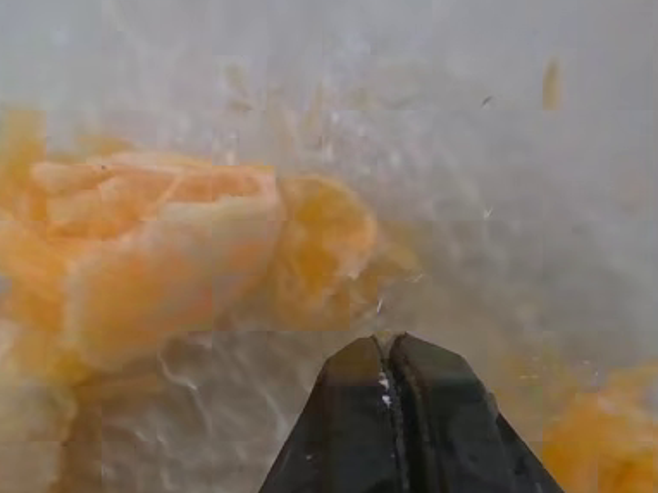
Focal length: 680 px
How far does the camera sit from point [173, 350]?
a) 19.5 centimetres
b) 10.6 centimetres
b

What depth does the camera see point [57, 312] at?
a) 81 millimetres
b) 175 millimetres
a

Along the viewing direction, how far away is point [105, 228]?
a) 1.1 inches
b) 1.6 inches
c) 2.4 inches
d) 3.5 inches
d

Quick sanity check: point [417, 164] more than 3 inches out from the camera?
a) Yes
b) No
a

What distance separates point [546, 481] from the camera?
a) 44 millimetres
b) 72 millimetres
b

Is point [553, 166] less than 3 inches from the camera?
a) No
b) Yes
a

